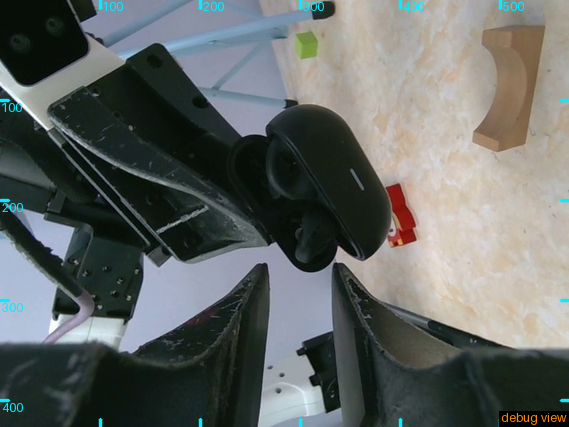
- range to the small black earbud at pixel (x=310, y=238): 0.15 metres
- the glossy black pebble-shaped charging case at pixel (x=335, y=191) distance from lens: 0.14 metres
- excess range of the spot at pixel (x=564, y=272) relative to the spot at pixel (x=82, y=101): 0.06 metres
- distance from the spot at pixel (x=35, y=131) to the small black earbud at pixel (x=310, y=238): 0.21 metres
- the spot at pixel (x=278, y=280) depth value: 0.79 metres
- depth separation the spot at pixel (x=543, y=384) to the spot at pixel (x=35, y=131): 0.22 metres
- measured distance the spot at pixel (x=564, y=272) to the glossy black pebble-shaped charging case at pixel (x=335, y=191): 0.22 metres
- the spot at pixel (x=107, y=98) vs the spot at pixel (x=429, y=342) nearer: The spot at pixel (x=429, y=342)
